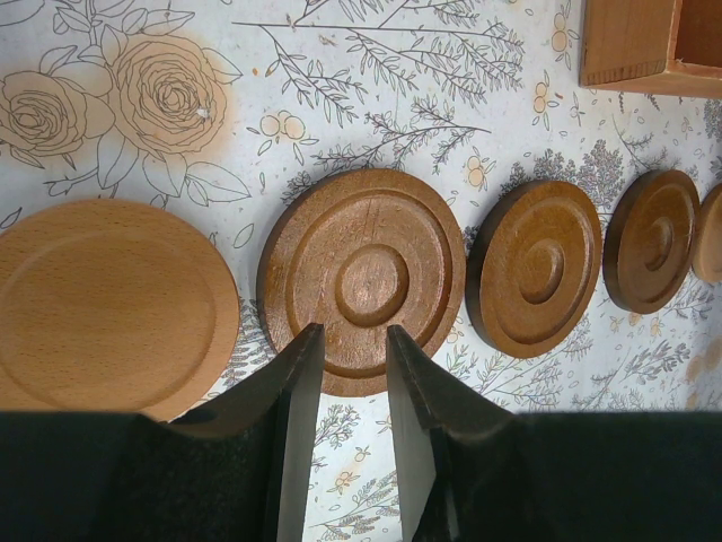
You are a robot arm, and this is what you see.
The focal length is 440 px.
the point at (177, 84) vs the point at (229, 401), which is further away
The point at (177, 84)
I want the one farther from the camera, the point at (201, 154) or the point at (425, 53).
The point at (425, 53)
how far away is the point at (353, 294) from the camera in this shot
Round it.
0.21 metres
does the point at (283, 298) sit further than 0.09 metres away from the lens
Yes
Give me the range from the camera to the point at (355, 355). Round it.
0.21 metres
